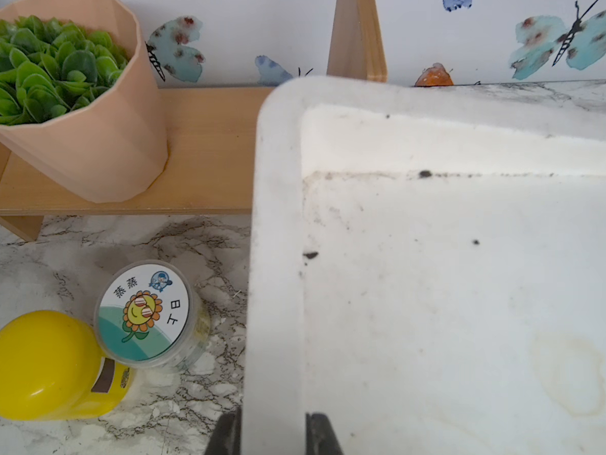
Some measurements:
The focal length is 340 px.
> distance gripper fingertips→the yellow bottle at (50, 375)?
21 cm
> Could you tell me how far to the left or right the plant pot at (97, 149) is from the fingers?
left by 12 cm
> How much more forward travel do the fingers need to be level with the plant pot at (97, 149)?
19 cm
> For the hand to aim right at the plant pot at (97, 149), up or down according to its camera?
up
